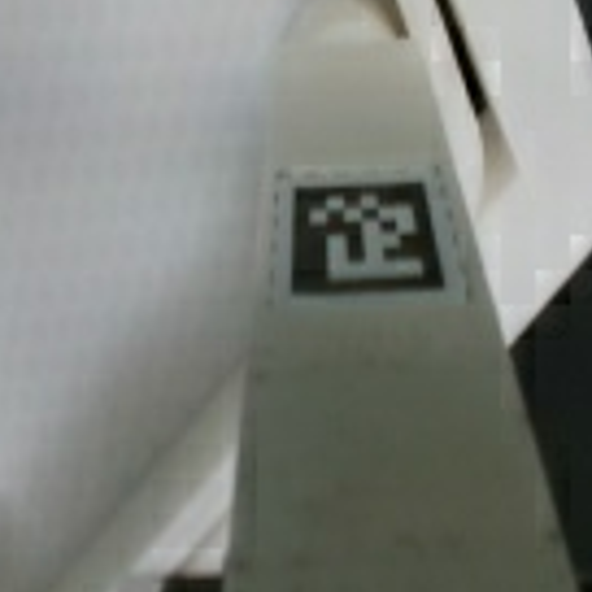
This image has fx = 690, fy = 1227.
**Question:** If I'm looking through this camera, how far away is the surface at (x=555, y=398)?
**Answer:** 7.7 in

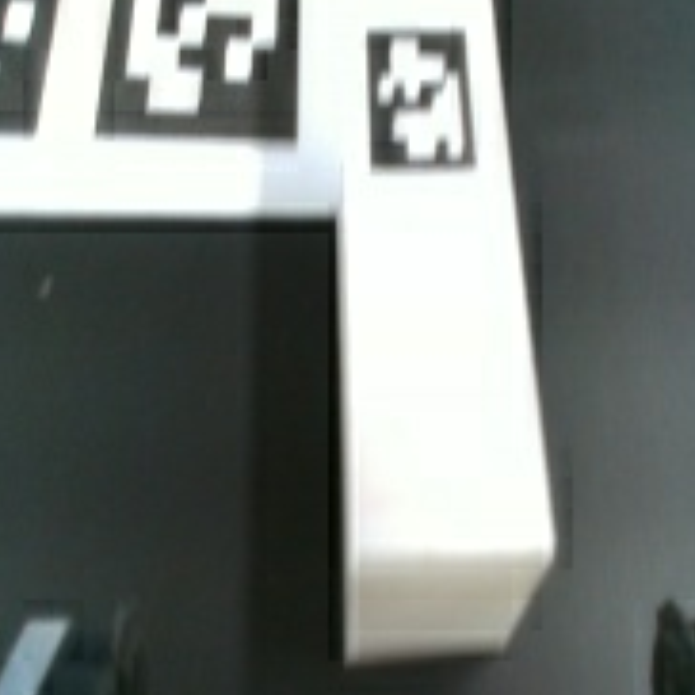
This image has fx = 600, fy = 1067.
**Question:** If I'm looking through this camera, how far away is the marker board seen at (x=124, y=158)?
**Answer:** 5.7 in

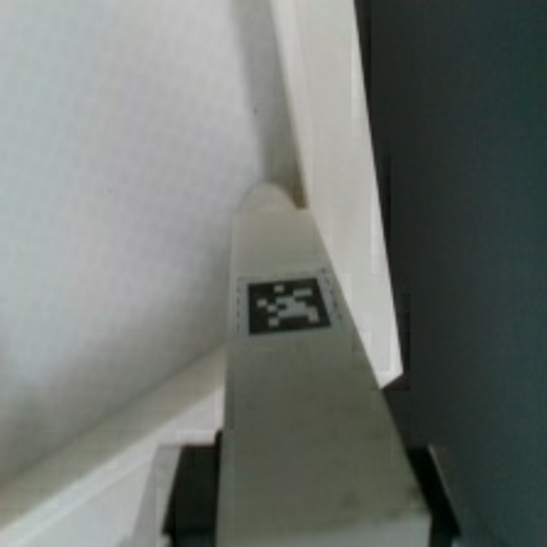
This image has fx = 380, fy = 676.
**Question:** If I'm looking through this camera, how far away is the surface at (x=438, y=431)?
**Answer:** 8.5 in

